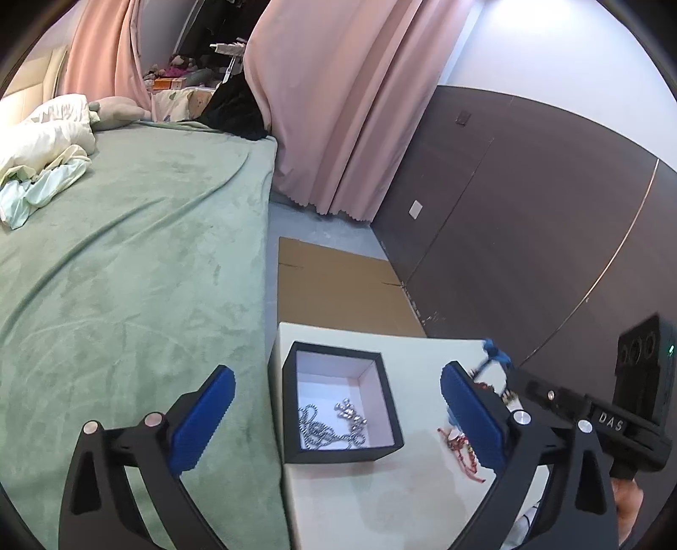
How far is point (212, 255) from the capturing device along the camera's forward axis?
403 millimetres

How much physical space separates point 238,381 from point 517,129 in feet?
4.134

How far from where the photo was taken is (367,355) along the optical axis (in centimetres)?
29.3

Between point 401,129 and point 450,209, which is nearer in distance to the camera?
point 450,209

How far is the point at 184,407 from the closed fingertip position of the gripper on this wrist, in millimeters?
79

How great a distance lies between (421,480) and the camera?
238 mm

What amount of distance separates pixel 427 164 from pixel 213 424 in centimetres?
157.8

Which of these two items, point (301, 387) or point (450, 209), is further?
point (450, 209)

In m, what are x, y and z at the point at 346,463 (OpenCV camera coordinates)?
(0.008, 0.186, 0.233)

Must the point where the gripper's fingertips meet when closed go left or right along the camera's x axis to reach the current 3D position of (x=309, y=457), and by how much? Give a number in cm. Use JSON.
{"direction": "left", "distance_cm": 2.5}

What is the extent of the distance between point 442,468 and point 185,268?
0.468 meters

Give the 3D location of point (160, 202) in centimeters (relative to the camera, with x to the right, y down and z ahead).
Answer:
(-39.2, -19.2, 45.3)

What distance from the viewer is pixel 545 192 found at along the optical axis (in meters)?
0.657

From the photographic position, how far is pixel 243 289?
379mm

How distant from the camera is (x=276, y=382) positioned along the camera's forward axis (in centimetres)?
29.9

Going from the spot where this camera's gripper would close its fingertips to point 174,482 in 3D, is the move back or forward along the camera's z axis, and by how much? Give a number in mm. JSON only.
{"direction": "back", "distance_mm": 90}

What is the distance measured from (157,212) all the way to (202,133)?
2.936ft

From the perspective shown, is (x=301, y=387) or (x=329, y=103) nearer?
(x=301, y=387)

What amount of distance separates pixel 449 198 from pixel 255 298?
3.693ft

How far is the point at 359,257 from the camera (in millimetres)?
1512

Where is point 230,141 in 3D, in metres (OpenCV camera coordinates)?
(-0.488, -0.669, 0.967)

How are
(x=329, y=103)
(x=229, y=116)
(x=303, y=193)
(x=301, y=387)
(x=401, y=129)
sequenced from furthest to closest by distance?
(x=303, y=193) → (x=401, y=129) → (x=329, y=103) → (x=229, y=116) → (x=301, y=387)

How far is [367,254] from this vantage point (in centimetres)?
158.9

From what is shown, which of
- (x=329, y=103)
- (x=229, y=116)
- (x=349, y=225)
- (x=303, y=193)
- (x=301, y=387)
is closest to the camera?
(x=301, y=387)

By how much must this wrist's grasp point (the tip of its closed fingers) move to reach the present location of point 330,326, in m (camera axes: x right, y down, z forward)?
(-0.030, 0.111, 0.896)

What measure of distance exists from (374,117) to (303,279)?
1028 mm

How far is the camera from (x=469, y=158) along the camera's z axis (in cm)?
102.1
